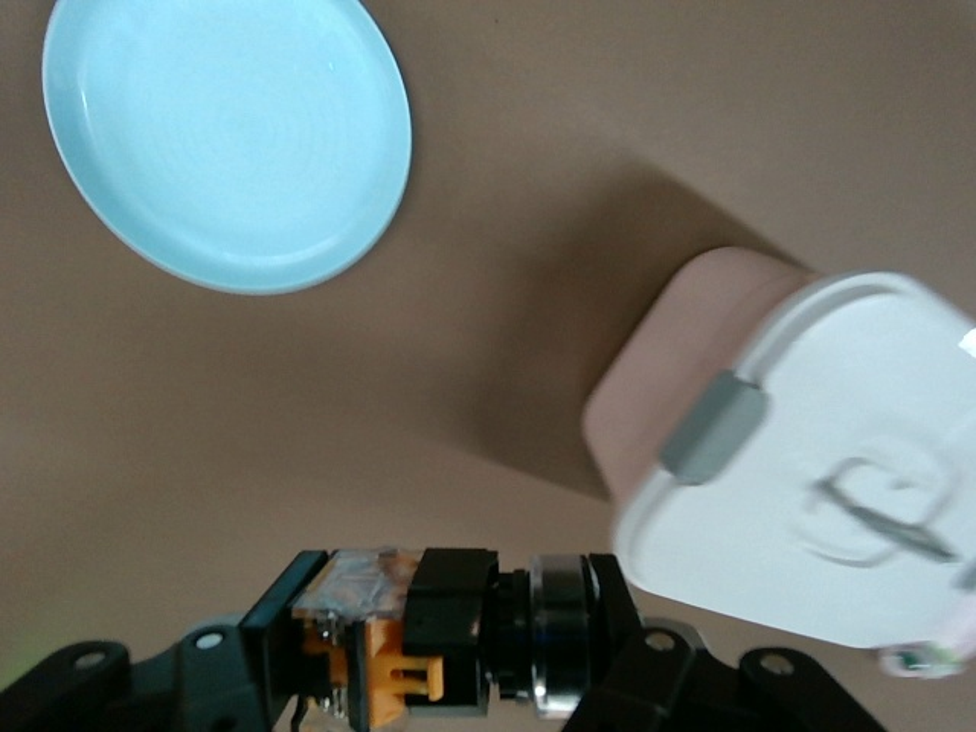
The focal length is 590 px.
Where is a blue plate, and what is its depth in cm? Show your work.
Location: (224, 141)
Opposite edges: (57, 147), (410, 147)
Size in the image = 410 - 57 = 353 px
Real size ≈ 18.5 cm
Distance from the camera = focal length · real size / size in the image = 590 · 18.5 / 353 = 30.9 cm
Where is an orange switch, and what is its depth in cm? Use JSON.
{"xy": [382, 674], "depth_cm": 11.9}
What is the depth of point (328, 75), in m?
0.328
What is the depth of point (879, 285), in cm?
30.3
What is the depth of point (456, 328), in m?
0.427
